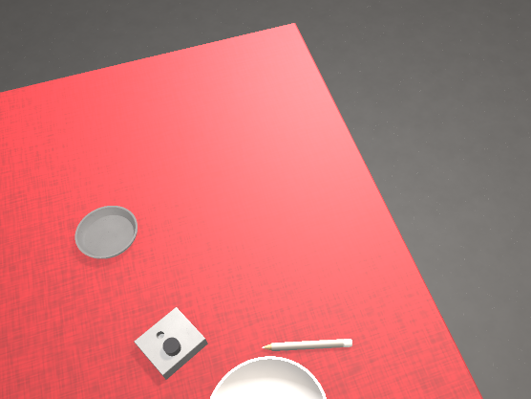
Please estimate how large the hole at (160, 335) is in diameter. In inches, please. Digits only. 0.4
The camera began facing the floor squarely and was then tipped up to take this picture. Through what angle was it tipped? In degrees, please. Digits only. 35
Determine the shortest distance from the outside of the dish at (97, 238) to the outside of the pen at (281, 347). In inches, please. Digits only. 8.7
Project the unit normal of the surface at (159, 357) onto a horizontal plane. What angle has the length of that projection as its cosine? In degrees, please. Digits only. 90
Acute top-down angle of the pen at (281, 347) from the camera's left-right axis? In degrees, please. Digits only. 0
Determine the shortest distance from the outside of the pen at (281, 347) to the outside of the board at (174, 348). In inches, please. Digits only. 2.6
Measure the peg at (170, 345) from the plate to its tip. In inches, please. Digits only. 0.4
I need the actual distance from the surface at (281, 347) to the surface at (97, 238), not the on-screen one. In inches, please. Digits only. 11.4
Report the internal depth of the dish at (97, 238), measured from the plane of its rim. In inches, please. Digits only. 0.4
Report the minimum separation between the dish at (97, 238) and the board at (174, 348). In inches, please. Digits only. 4.4
